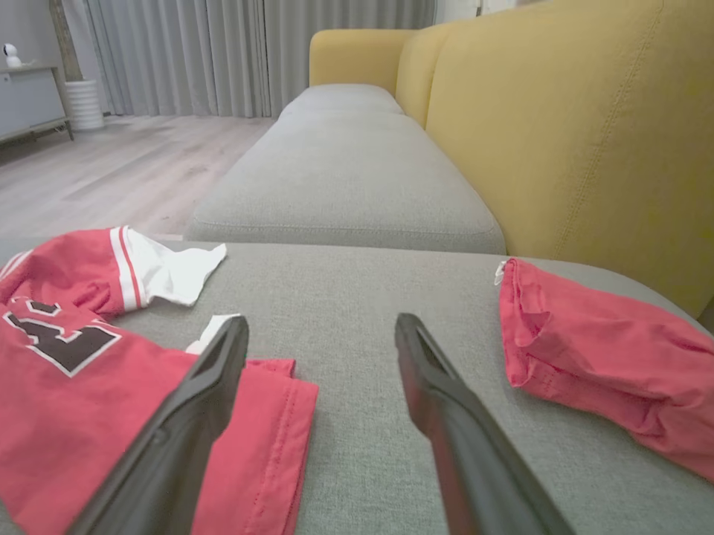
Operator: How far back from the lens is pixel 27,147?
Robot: 91.5 in
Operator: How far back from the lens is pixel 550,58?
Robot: 24.5 in
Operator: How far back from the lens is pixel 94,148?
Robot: 92.5 in
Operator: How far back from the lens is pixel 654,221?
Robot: 21.5 in
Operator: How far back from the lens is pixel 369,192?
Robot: 26.1 in
